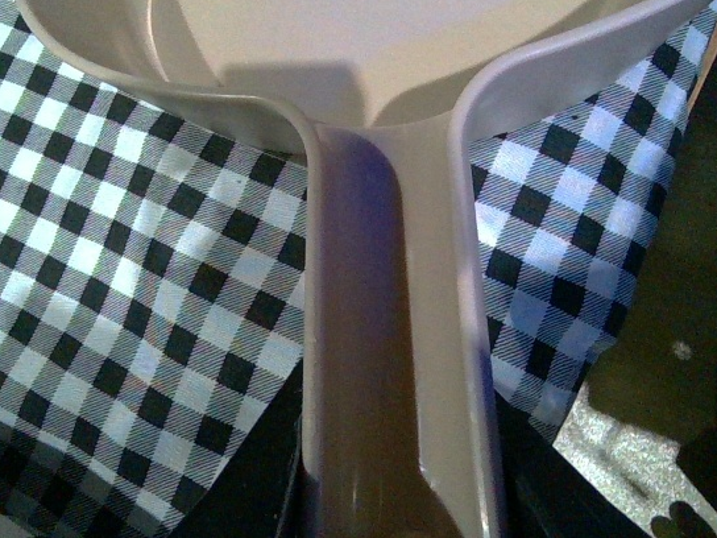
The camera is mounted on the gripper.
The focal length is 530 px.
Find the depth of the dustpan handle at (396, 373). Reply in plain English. The z-distance from the camera to the dustpan handle at (396, 373) is 93 millimetres.
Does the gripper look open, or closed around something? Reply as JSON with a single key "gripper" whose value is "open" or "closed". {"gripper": "closed"}
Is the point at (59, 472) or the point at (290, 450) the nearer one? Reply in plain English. Of the two, the point at (59, 472) and the point at (290, 450), the one nearest the camera is the point at (290, 450).
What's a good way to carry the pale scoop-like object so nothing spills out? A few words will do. By its handle, keeping it level.
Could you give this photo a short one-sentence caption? A pale beige scoop with a grooved handle sits above a black-and-white checked cloth.
